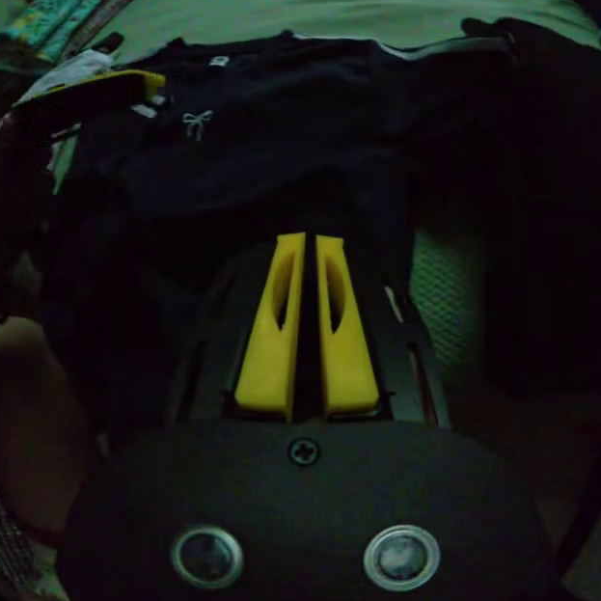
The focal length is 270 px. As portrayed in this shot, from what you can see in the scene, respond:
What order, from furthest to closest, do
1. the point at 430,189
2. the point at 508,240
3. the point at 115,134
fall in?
the point at 115,134, the point at 430,189, the point at 508,240

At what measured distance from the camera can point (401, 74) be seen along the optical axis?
0.229 metres

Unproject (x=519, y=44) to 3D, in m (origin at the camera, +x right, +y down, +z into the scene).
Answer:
(0.211, -0.230, 0.122)

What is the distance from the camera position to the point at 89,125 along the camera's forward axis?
0.288m

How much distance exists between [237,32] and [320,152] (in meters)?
0.324

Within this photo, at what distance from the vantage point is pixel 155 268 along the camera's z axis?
252 millimetres

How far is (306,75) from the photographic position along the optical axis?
0.823ft

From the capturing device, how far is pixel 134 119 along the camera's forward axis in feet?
0.916

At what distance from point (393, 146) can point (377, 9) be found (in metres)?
0.352

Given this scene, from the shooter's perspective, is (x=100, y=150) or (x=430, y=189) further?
(x=100, y=150)

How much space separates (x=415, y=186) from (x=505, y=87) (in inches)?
5.33

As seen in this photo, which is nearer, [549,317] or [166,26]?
[549,317]

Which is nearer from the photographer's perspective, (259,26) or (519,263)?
(519,263)

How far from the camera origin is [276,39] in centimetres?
27.4

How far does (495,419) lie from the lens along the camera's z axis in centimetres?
20.1

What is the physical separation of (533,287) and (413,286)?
0.333 ft

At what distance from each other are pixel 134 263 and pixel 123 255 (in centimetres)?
1.8

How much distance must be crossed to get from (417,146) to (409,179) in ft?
0.128

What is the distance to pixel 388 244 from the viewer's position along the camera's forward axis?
21.6 cm

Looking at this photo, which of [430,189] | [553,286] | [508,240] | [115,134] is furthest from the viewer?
[115,134]

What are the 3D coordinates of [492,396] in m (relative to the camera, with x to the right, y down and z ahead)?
(0.171, 0.095, 0.204)

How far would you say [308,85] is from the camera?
0.814 ft

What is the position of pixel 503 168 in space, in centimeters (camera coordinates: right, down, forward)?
(16.5, -10.0, 16.2)
